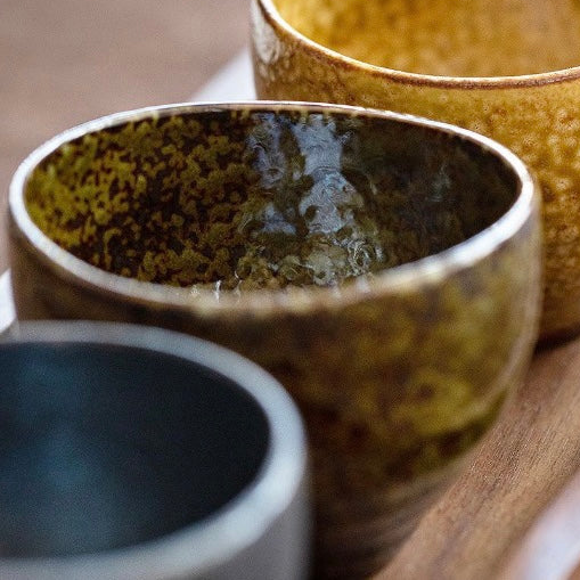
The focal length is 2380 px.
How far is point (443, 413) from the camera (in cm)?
41.6
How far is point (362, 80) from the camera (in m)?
0.487
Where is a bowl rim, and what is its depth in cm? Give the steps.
Location: (291, 296)
Opposite edges: (13, 228), (532, 214)
Size in the image = sqrt((532 - 13)^2 + (228 - 214)^2) = 519 px
Actual size ≈ 9.0 cm
Depth = focal length * actual size / size in the image = 2380 * 9.0 / 519 = 41.3 cm
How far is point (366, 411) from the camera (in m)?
0.411
